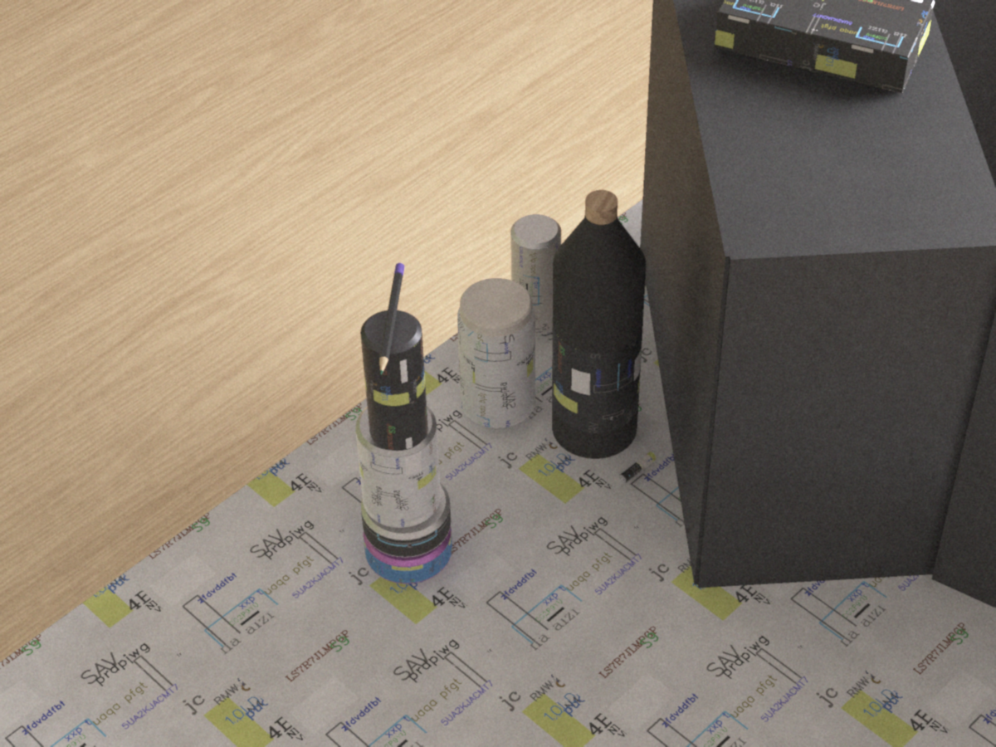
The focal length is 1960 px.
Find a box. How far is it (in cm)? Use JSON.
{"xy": [831, 36], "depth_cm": 169.6}
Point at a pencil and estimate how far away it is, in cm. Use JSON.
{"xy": [391, 315], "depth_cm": 168.3}
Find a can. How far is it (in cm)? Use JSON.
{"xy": [535, 263], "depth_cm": 203.2}
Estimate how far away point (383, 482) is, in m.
1.79
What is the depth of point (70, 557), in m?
2.99
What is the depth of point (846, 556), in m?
1.86
